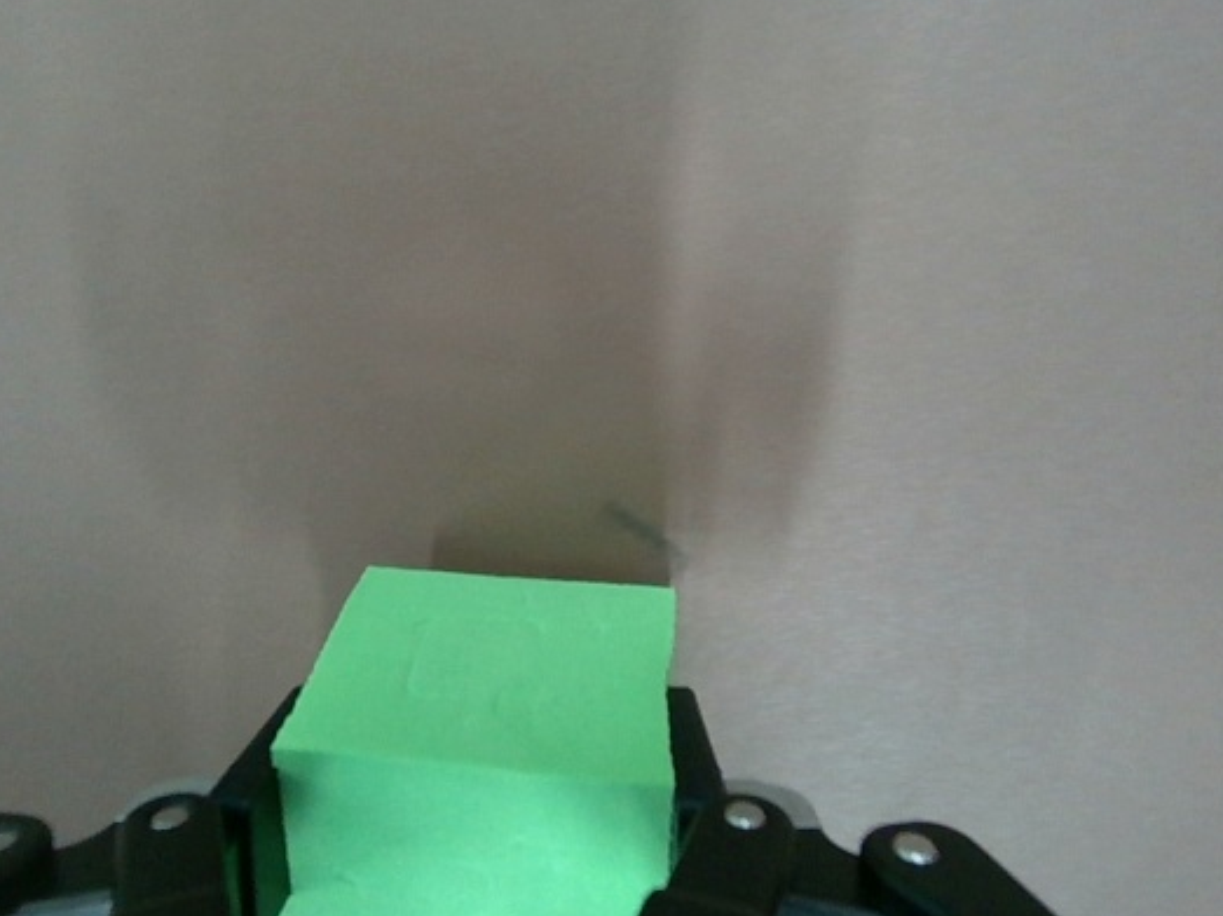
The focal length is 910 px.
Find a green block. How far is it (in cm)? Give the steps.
Position in the image: (474, 741)
Edges: (281, 771), (670, 775)
Span in the image = √((670 - 281)² + (775 - 771)²) = 389 px
True span ≈ 5.3 cm
Distance from the camera = focal length · true span / span in the image = 910 · 5.3 / 389 = 12.4 cm
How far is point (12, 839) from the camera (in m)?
0.106
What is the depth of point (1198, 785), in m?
0.172
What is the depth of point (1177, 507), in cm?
16.2
